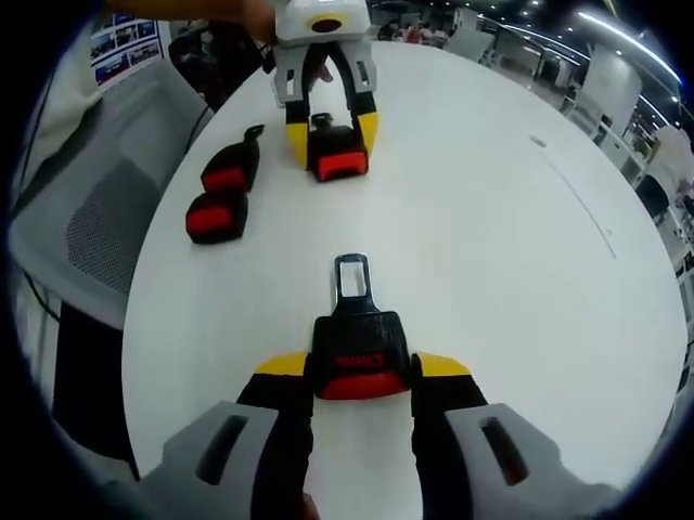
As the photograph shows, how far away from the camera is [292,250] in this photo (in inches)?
6.84

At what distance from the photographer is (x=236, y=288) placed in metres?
0.155

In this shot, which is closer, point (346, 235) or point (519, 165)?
point (346, 235)

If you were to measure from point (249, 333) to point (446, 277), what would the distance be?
0.477 ft

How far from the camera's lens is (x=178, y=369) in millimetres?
118

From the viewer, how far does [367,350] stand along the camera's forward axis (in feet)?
0.373

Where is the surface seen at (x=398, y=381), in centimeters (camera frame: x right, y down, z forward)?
(2.3, 6.3, 10.5)

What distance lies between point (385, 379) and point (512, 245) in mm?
171

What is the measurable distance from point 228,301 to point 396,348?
12.1cm

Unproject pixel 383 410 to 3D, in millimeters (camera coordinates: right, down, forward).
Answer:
(17, 89, 115)

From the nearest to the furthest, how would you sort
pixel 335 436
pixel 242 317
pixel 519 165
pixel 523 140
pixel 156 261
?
pixel 335 436, pixel 242 317, pixel 156 261, pixel 519 165, pixel 523 140

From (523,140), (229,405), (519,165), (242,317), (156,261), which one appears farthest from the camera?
(523,140)

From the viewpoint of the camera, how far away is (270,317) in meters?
0.145

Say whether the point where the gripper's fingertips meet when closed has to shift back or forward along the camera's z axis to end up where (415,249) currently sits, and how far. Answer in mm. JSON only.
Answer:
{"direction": "forward", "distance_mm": 50}

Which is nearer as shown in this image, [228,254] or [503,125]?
[228,254]

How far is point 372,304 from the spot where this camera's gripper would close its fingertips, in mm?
39

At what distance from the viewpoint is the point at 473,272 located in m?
0.166

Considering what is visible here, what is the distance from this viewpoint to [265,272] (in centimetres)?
16.3

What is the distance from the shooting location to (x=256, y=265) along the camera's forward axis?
0.545 feet

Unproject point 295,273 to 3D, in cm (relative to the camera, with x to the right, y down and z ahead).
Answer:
(-4.3, 1.0, 16.4)

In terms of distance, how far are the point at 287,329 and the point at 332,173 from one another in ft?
0.475

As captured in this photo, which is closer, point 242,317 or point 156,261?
point 242,317

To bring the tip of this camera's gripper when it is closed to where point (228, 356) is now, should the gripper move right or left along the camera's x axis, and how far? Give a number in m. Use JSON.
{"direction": "left", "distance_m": 0.089}

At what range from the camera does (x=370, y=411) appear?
4.52 inches

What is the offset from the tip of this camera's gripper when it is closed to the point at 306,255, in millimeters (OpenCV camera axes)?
(-40, -66, 47)

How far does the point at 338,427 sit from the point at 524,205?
0.287m

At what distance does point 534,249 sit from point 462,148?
6.84 inches
